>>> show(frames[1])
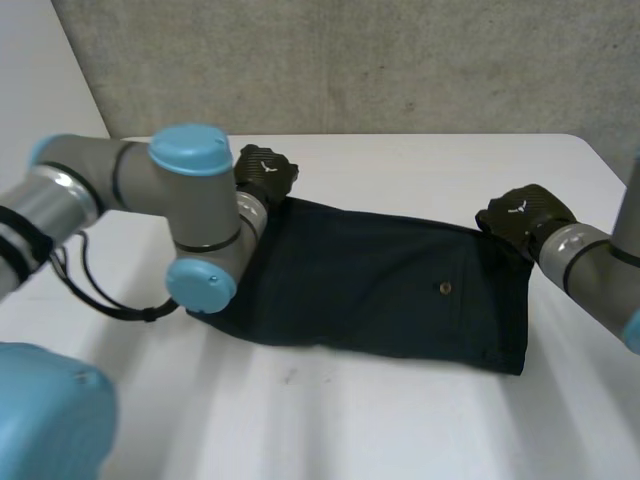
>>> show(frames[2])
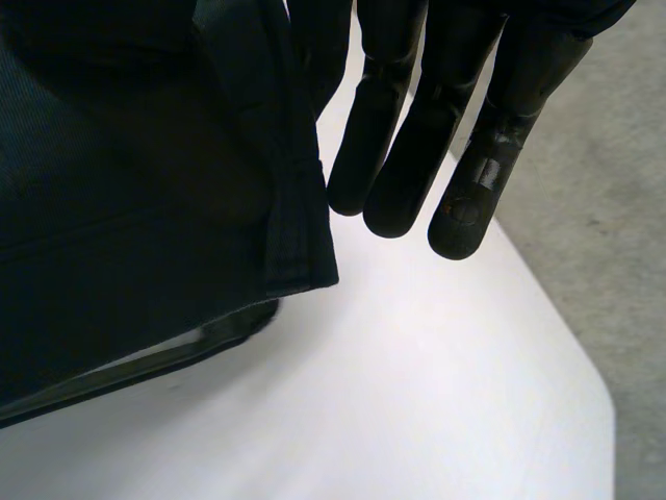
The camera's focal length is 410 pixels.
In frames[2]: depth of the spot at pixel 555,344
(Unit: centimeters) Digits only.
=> 55.6
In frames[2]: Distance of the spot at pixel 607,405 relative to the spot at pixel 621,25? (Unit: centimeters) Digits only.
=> 50.5
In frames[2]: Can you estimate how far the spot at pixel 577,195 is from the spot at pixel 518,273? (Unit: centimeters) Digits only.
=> 13.2
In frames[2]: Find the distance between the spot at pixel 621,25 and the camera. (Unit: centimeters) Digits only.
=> 48.6
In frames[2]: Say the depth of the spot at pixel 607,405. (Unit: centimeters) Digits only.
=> 58.4
